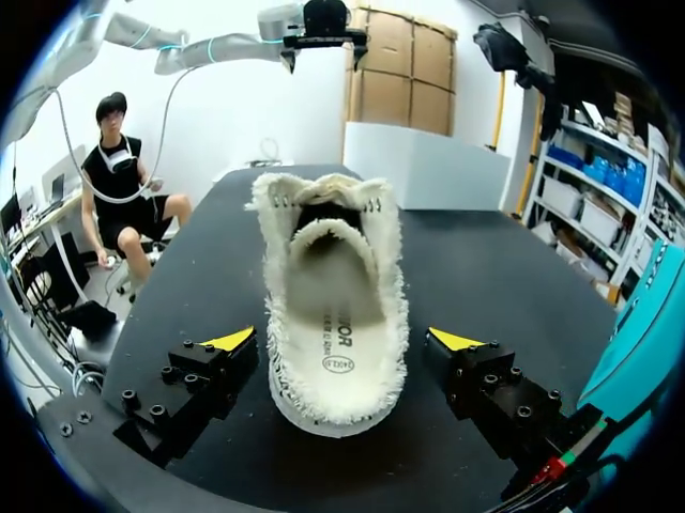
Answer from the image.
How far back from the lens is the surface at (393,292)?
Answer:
The surface at (393,292) sits 0.115 metres from the camera.
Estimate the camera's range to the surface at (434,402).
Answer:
The z-distance from the camera to the surface at (434,402) is 0.112 metres.
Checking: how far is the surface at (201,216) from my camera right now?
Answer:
From the viewpoint of this photo, the surface at (201,216) is 0.317 metres away.
